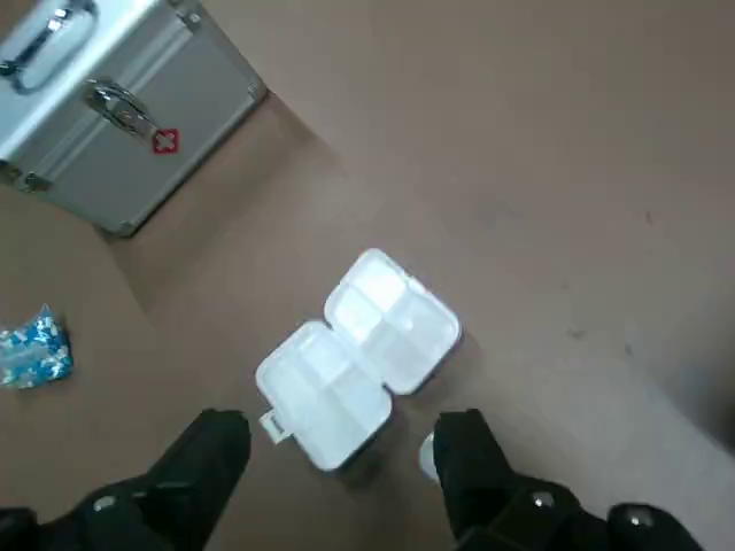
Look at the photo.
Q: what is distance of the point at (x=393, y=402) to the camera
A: approx. 35.3 cm
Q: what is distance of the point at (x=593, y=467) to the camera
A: approx. 29.1 cm
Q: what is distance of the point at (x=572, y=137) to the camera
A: approx. 36.9 cm
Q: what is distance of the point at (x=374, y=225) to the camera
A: approx. 41.2 cm
